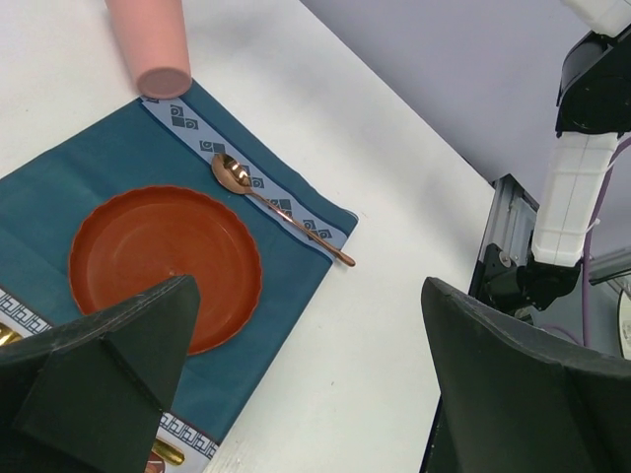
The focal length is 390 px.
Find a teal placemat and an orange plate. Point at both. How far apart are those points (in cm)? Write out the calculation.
Teal placemat: pixel (154, 142), depth: about 43.2 cm
Orange plate: pixel (150, 236), depth: about 38.5 cm
Difference in the image plane: about 10.7 cm
Depth difference = 43.2 - 38.5 = 4.7 cm
Straight-line distance = sqrt(difference in the image plane^2 + depth difference^2) = sqrt(10.7^2 + 4.7^2) = 11.7 cm
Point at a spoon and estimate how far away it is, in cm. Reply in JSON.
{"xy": [231, 174], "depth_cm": 44.5}
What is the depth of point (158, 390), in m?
0.116
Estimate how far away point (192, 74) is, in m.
0.499
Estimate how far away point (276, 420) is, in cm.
38.0
